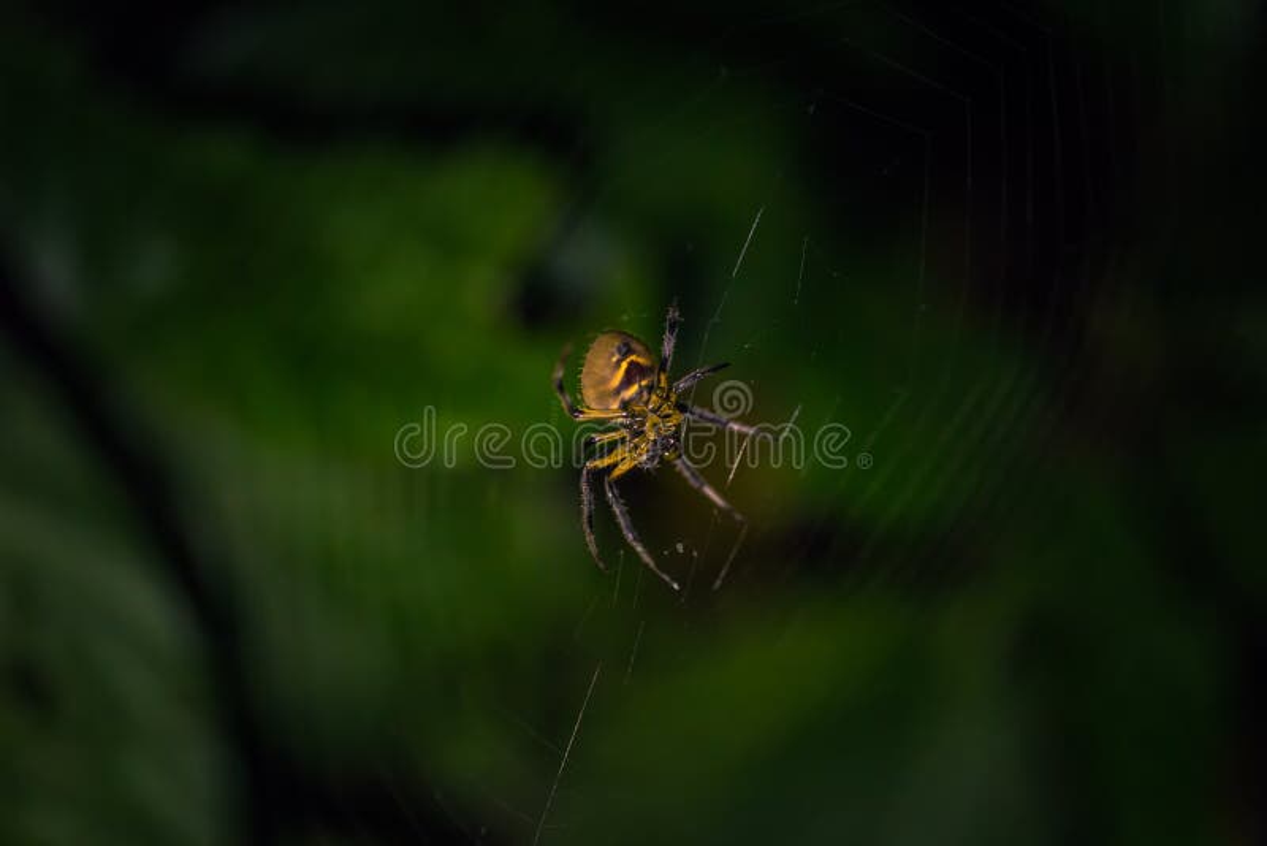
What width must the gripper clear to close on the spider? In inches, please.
0.6 in
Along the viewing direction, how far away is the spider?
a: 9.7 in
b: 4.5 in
b
